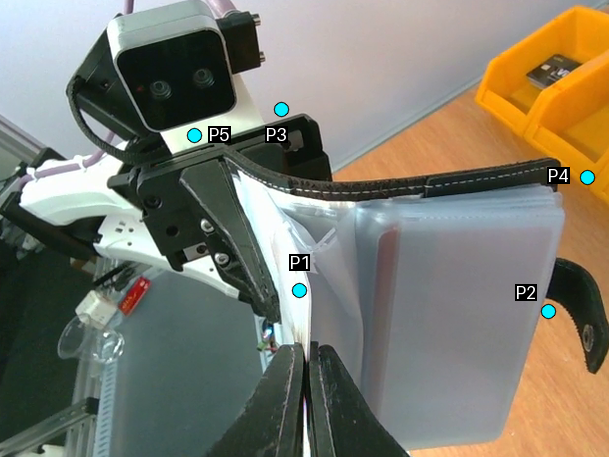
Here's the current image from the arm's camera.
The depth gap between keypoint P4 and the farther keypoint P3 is 24.0 cm.
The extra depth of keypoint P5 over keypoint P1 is 10.5 cm.
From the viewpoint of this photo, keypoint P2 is 44.5 cm away.
